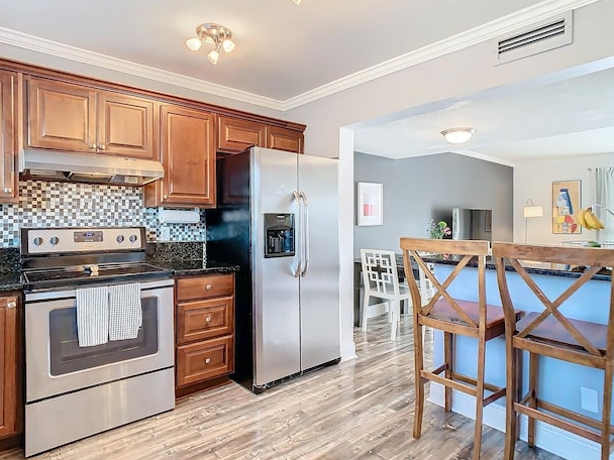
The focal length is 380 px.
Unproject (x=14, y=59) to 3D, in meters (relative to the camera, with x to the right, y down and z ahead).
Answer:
(-1.87, -1.10, 2.47)

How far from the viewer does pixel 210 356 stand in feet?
9.29

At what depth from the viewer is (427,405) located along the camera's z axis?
266cm

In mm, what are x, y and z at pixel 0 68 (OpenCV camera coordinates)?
(-1801, -952, 2272)

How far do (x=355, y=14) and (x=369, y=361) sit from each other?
2772 millimetres

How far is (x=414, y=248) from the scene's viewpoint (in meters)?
2.18

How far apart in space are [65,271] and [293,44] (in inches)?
85.9

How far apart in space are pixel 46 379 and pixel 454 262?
8.20ft

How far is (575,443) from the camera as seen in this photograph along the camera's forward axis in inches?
78.7

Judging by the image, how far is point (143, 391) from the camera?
96.1 inches

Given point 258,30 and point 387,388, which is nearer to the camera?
point 258,30

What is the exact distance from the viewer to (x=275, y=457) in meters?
2.06

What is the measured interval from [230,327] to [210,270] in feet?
1.61

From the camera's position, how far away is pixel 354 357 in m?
3.57

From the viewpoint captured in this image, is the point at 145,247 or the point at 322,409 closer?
the point at 322,409

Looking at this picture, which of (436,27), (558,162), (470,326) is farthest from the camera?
(558,162)

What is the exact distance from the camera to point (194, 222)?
10.9ft

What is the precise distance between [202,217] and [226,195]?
1.55 feet

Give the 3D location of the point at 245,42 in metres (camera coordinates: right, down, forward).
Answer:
(-0.42, -1.28, 2.62)

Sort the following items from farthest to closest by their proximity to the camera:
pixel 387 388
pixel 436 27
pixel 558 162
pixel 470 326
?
pixel 558 162
pixel 387 388
pixel 436 27
pixel 470 326

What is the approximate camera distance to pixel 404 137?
4631 mm

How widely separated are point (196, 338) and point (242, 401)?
556 mm

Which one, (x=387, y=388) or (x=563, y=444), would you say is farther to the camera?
(x=387, y=388)
